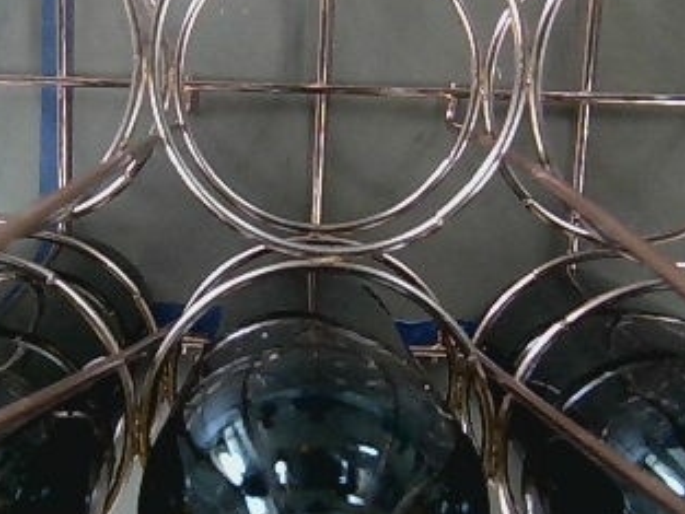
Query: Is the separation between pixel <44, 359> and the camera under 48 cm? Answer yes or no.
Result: Yes.
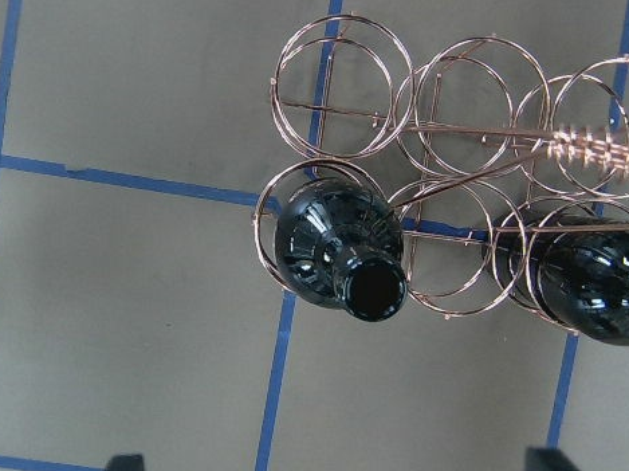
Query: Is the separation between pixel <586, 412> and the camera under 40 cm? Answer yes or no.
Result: No.
